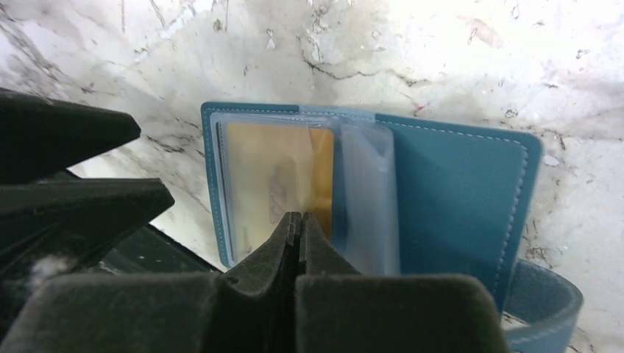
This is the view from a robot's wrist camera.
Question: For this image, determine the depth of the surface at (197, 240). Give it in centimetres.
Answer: 21.4cm.

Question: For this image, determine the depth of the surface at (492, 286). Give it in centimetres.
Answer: 13.0cm.

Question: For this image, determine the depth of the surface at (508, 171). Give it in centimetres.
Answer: 11.5cm.

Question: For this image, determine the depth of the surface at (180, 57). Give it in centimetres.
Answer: 17.1cm.

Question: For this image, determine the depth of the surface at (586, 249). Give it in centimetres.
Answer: 12.4cm.

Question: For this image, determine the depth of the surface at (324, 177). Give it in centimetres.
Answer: 14.6cm.

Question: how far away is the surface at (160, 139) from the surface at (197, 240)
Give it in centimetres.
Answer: 7.0cm.

